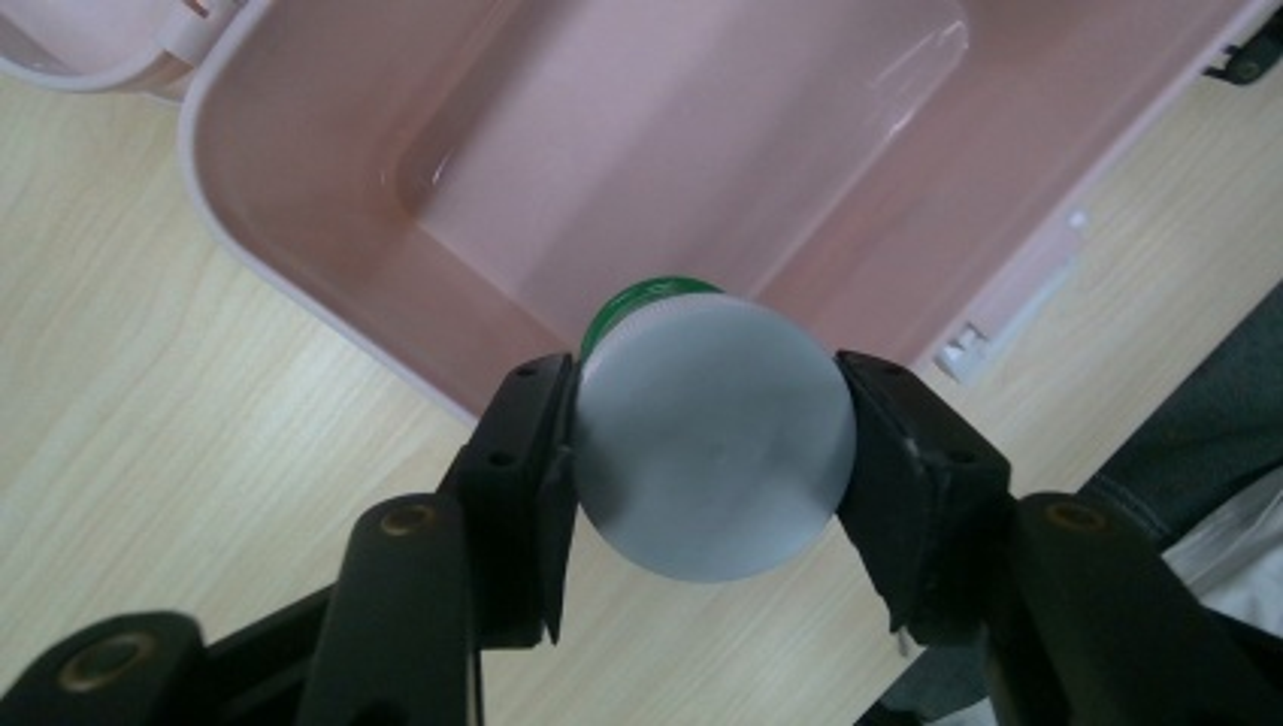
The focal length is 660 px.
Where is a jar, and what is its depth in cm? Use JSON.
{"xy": [706, 437], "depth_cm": 9.1}
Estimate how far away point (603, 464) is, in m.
0.092
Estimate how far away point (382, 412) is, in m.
0.274
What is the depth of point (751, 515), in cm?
9.3
